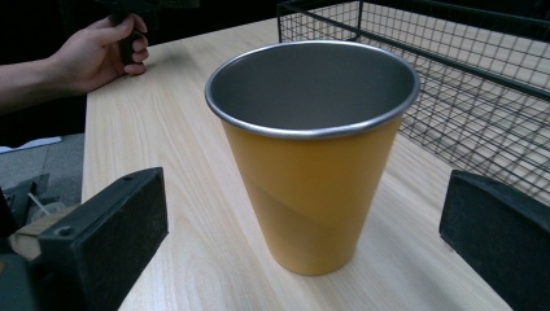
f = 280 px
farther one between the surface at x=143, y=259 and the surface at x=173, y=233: the surface at x=173, y=233
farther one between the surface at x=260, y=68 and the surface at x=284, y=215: the surface at x=260, y=68
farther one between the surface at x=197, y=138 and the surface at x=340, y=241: the surface at x=197, y=138
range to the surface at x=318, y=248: 14 centimetres
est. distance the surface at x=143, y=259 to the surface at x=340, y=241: 10 centimetres
